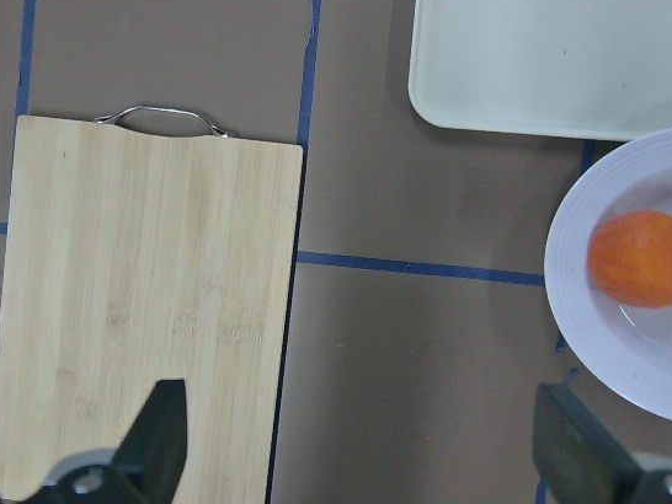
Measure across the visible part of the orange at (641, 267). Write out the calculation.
Real span: about 7.6 cm
Edge pixels: (641, 210), (641, 306)
Apparent span = 306 - 210 = 96 px
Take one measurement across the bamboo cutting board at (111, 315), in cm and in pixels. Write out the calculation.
Real span: about 23.7 cm
Edge pixels: (2, 305), (283, 331)
Apparent span = sqrt((283 - 2)^2 + (331 - 305)^2) = 282 px
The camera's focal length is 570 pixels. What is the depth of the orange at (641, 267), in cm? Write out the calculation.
Distance = focal length * real span / apparent span = 570 * 7.6 / 96 = 45.1 cm
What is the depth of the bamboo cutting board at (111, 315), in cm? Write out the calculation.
Distance = focal length * real span / apparent span = 570 * 23.7 / 282 = 47.9 cm
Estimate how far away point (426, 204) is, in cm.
48.2
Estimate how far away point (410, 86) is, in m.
0.467
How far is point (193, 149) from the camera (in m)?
0.473
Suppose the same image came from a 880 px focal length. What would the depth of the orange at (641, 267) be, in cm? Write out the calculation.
Distance = focal length * real span / apparent span = 880 * 7.6 / 96 = 69.7 cm
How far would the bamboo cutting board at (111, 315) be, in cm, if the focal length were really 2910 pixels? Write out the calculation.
Distance = focal length * real span / apparent span = 2910 * 23.7 / 282 = 244.6 cm
